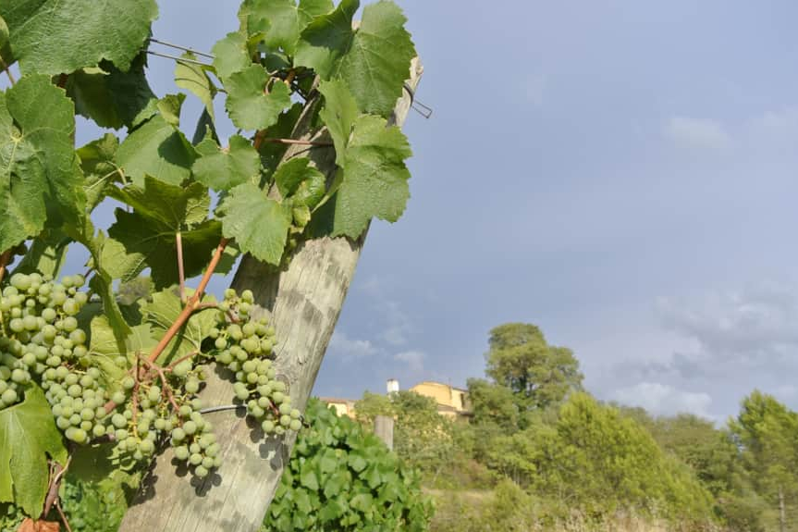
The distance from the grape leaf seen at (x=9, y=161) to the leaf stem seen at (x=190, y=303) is 0.19 metres.
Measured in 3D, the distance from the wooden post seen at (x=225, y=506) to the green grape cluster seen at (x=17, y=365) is 0.21 metres.
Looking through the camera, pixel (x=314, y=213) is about 0.81 metres away.
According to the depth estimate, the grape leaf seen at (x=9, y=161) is 0.70 metres from the camera.
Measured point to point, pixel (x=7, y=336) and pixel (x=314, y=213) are 0.30 metres apart.
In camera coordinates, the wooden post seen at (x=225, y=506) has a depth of 0.73 metres.
